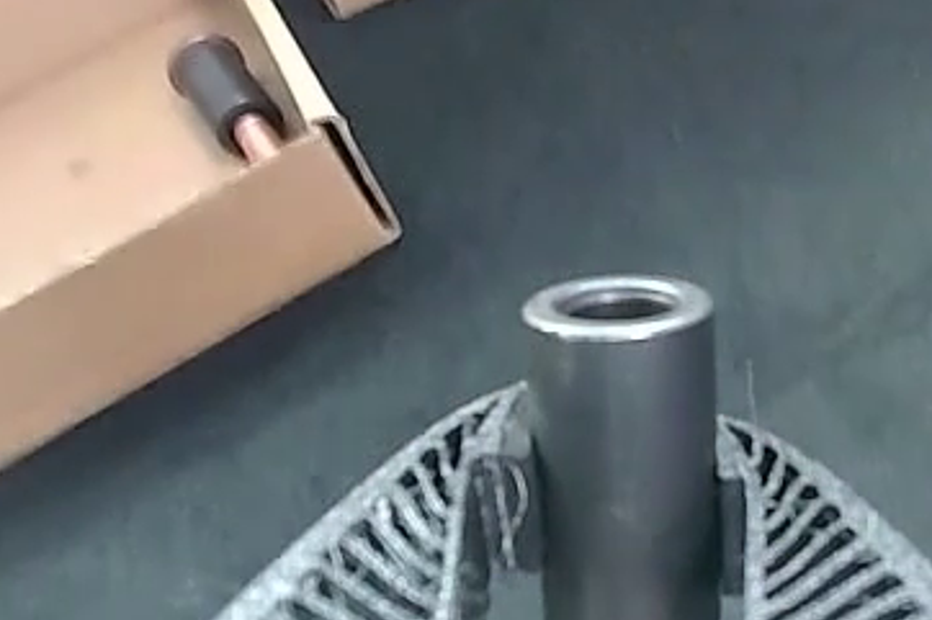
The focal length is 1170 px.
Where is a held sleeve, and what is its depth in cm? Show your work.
Position in the image: (621, 505)
Opposite edges: (540, 477), (717, 462)
Span in pixels = √((717 - 540)² + (477 - 462)²) = 178 px
Real span ≈ 1.9 cm
Distance from the camera = focal length × real span / span in pixels = 1170 × 1.9 / 178 = 12.5 cm
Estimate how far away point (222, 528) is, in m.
0.26
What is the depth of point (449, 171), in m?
0.31
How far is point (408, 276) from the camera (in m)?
0.29
